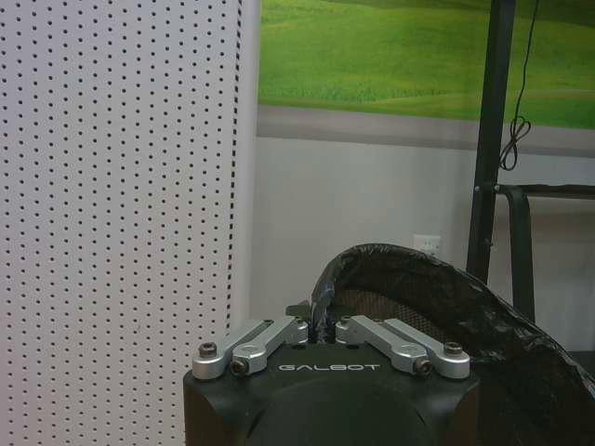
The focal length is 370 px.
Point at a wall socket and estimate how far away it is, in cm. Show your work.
Position in the image: (426, 243)
Edges: (413, 244), (440, 247)
Span in pixels = √((440 - 413)² + (247 - 244)²) = 27 px
True span ≈ 8.4 cm
Distance = focal length × true span / span in pixels = 370 × 8.4 / 27 = 115.1 cm
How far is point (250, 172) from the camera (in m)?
0.507
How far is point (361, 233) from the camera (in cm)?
105.8
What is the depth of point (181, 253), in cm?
48.5
